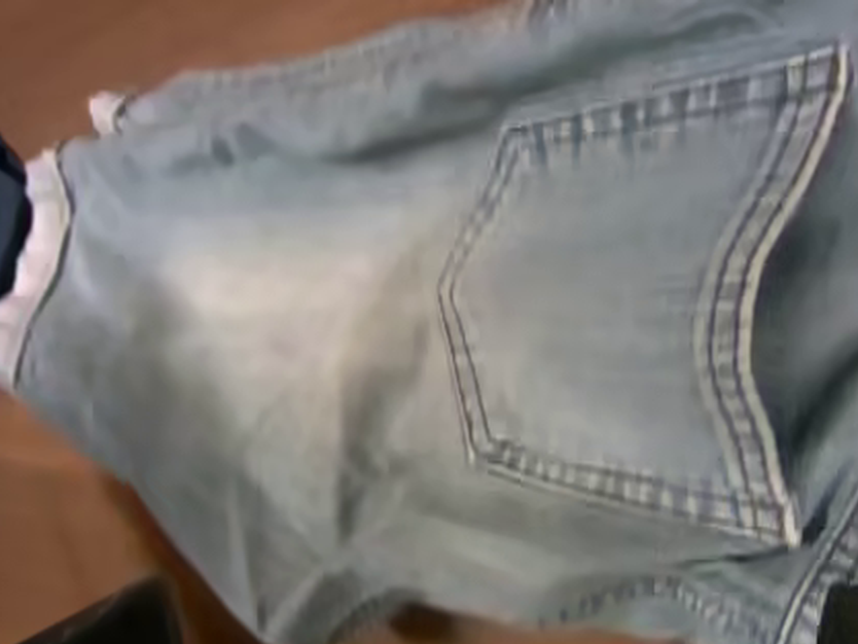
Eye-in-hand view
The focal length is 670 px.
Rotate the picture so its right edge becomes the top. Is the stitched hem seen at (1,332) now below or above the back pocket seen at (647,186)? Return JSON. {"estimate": "below"}
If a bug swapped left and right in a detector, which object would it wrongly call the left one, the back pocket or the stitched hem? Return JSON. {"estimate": "the back pocket"}
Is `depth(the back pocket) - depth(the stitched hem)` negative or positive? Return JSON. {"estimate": "negative"}
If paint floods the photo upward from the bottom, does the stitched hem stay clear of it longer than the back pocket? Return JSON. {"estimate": "no"}
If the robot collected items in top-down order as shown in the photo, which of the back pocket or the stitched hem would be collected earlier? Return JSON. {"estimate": "the back pocket"}
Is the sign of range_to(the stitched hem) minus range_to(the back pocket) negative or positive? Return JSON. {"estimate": "positive"}
